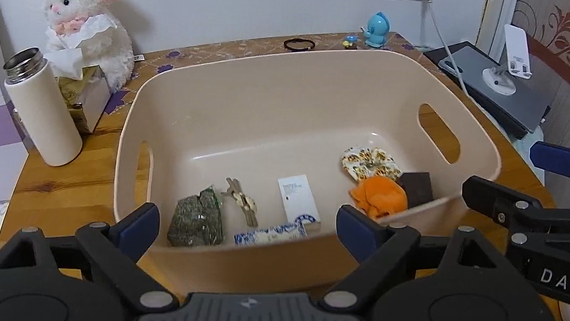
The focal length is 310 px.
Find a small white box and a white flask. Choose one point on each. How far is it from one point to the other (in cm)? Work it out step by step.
Small white box: at (297, 197), depth ≈ 30.8 cm
White flask: at (43, 111), depth ≈ 31.7 cm
Offset across the image ≈ 30.9 cm
Depth offset = 31.7 − 30.8 = 0.9 cm
Straight-line distance = √(offset across the image² + depth offset²) = √(30.9² + 0.9²) = 30.9 cm
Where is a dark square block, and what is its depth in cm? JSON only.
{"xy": [417, 185], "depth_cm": 27.6}
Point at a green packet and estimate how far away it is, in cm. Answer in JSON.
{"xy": [198, 218], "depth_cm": 28.2}
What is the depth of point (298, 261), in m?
0.18
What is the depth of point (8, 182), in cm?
58.1
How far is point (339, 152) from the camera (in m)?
0.36
